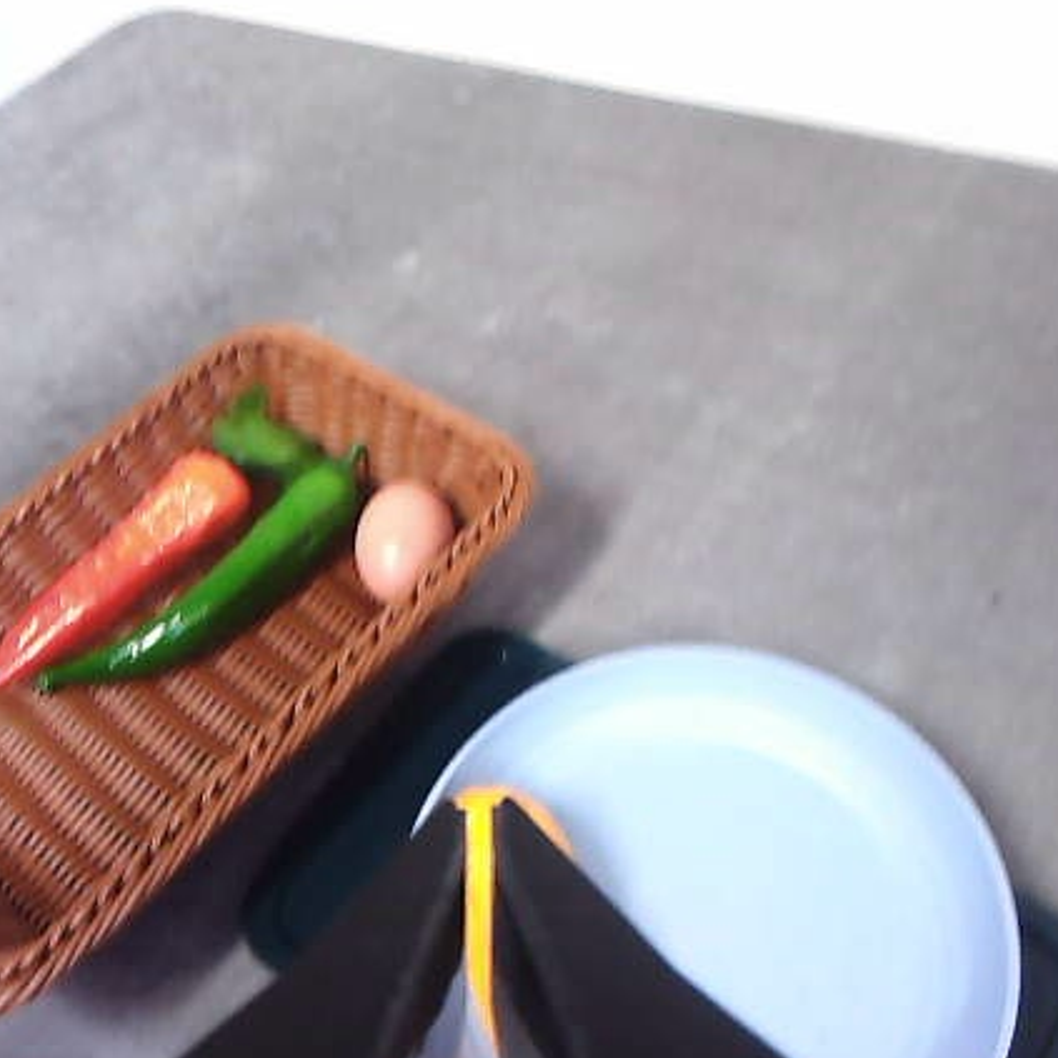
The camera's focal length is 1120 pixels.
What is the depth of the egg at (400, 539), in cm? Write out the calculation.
Actual span ≈ 5.1 cm
Edges: (373, 595), (426, 488)
Span in pixels = √((426 - 373)² + (595 - 488)²) = 119 px
Depth = focal length × actual span / span in pixels = 1120 × 5.1 / 119 = 48.0 cm
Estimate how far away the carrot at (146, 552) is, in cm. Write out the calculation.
Actual span ≈ 13.5 cm
Edges: (9, 687), (234, 466)
Span in pixels = √((234 - 9)² + (687 - 466)²) = 315 px
Depth = focal length × actual span / span in pixels = 1120 × 13.5 / 315 = 48.0 cm
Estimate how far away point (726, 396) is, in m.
0.558
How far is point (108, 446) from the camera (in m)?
0.511
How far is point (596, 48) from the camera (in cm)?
74.9
